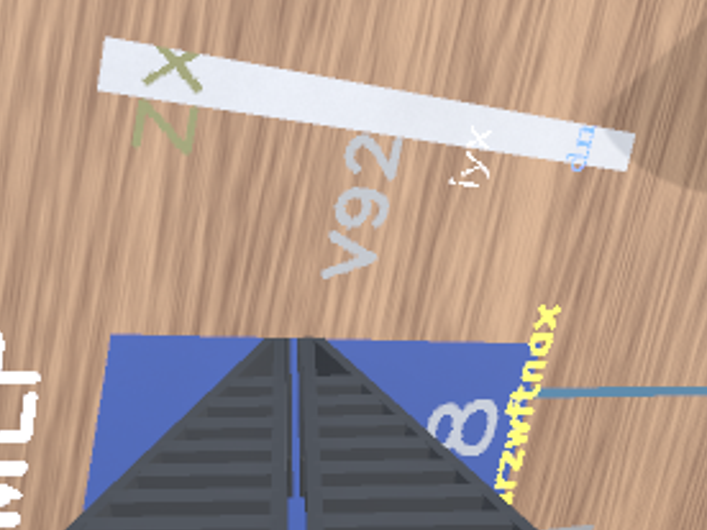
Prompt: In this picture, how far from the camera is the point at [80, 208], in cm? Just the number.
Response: 15.9

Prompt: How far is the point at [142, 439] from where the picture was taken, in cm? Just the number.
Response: 17.9

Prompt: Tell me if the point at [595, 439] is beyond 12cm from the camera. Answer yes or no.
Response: yes

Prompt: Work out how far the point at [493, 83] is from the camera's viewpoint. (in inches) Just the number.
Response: 7.8

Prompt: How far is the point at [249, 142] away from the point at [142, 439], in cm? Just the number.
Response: 6.1

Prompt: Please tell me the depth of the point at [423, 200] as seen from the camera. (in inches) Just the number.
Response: 7.8

